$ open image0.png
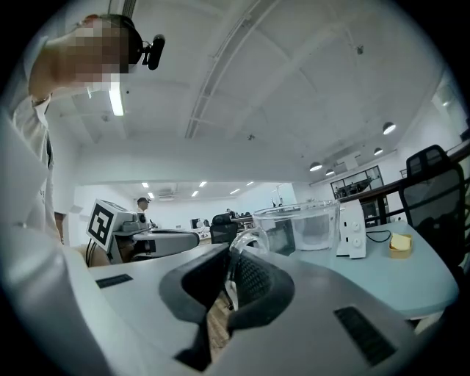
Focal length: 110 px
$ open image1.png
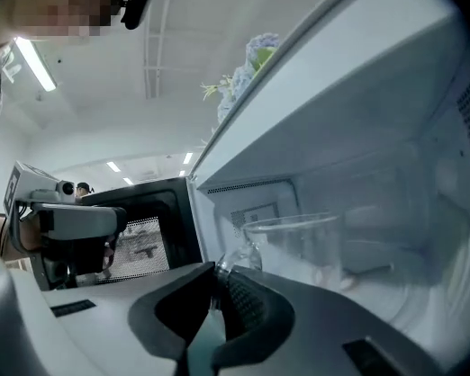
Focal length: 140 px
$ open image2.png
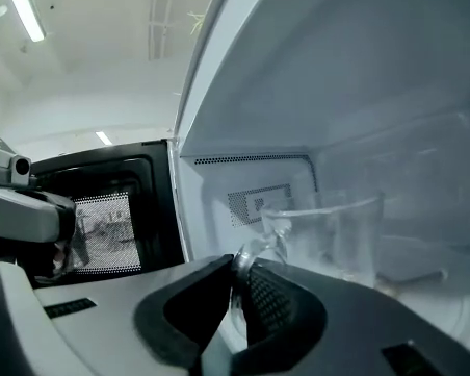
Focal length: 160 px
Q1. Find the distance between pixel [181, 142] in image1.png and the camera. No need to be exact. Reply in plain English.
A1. I'd estimate 2.6 metres.

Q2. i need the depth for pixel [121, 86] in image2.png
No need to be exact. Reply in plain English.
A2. I'd say 2.0 metres.

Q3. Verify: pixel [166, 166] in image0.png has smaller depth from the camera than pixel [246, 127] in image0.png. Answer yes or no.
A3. yes

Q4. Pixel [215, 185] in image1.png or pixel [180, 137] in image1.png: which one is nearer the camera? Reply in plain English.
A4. Pretty sure it's pixel [215, 185] in image1.png.

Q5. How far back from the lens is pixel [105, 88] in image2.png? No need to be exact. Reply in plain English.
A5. Pixel [105, 88] in image2.png sits about 1.9 metres away.

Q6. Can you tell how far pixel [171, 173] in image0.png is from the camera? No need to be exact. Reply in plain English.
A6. It's roughly 2.6 metres from the lens.

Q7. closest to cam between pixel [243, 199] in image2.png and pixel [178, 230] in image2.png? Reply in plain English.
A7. It looks like pixel [178, 230] in image2.png is nearer.

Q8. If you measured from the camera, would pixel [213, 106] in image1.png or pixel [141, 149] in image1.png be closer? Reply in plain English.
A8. Pixel [141, 149] in image1.png, I think.

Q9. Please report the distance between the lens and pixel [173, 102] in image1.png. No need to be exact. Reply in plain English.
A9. Its depth is about 2.5 metres.

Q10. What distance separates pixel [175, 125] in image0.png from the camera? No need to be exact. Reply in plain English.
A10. I'd say 2.4 metres.

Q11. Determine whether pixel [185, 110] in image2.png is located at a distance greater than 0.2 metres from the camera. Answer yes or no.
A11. no

